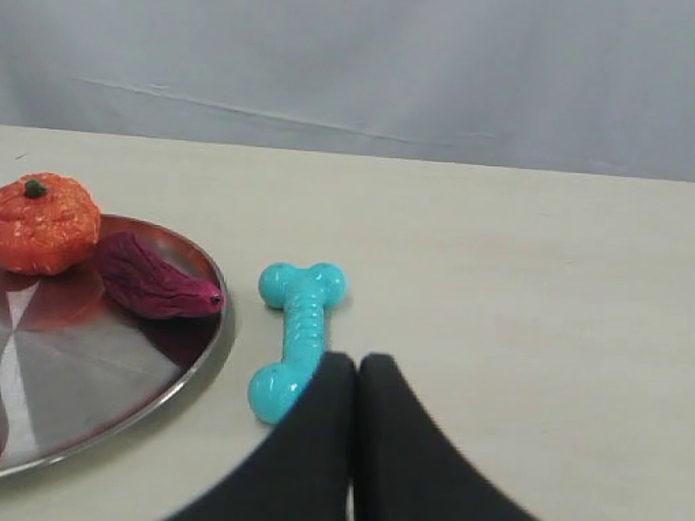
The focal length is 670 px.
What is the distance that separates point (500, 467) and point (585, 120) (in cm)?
78.7

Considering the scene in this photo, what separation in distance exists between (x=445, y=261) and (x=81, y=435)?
0.288 metres

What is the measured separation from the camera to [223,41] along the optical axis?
1016mm

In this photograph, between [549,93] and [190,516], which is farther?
[549,93]

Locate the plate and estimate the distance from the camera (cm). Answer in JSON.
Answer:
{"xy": [111, 383], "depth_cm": 38.7}

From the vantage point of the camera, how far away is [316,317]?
1.360 feet

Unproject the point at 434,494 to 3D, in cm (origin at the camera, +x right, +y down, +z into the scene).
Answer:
(0.9, 2.5, 7.4)

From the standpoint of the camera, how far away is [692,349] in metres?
0.446

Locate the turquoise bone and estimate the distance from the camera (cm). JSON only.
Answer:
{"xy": [295, 330], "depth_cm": 40.1}

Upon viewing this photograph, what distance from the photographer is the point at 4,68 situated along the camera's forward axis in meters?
1.060

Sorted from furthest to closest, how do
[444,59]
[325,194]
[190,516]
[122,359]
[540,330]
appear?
[444,59], [325,194], [540,330], [122,359], [190,516]

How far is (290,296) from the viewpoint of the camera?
0.435 m

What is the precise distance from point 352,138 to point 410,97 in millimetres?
113

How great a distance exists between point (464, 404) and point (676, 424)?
0.118m

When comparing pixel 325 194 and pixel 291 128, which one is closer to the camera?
pixel 325 194

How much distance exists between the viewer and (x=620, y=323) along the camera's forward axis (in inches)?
18.39

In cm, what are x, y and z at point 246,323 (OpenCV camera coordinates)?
(-6.7, 4.2, 44.5)

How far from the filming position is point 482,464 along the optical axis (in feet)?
1.171

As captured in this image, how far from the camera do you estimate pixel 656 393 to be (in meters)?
0.409
